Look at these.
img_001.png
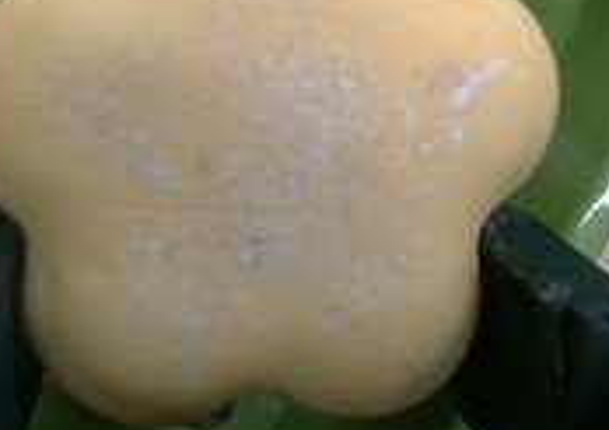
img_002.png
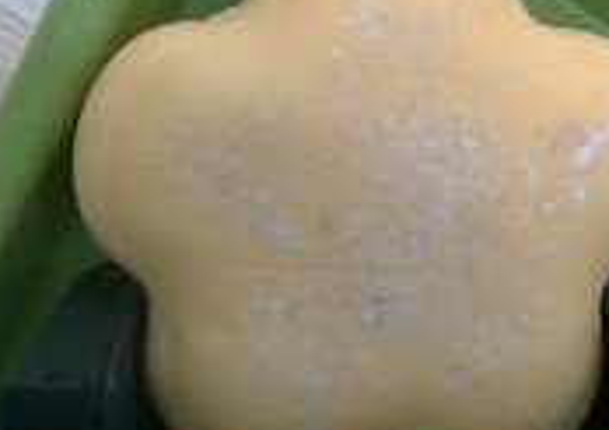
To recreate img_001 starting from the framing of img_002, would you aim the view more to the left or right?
Right
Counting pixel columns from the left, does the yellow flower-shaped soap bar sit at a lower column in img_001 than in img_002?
Yes
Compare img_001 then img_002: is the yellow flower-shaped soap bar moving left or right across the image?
Right
